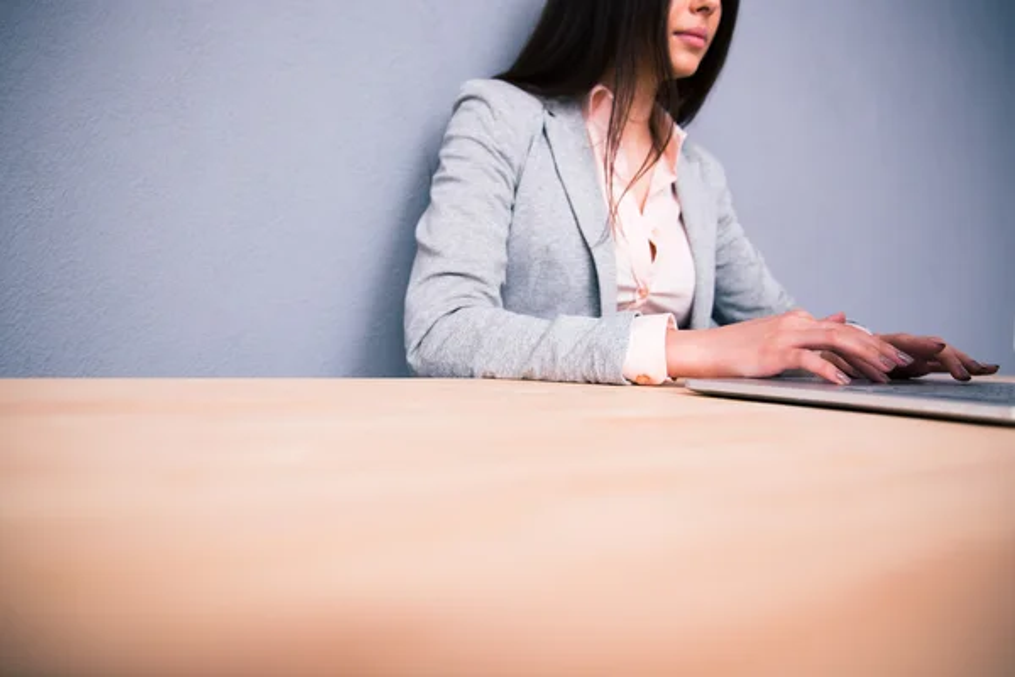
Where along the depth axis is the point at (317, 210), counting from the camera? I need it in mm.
Roughly 1001 millimetres.

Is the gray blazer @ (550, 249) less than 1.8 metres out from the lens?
yes

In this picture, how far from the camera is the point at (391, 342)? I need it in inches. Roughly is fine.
It's 42 inches away.

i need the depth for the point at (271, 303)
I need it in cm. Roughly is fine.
Roughly 97 centimetres from the viewpoint.

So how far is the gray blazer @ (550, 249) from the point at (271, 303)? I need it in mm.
Best guess: 354 millimetres.

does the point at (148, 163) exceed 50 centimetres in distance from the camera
yes

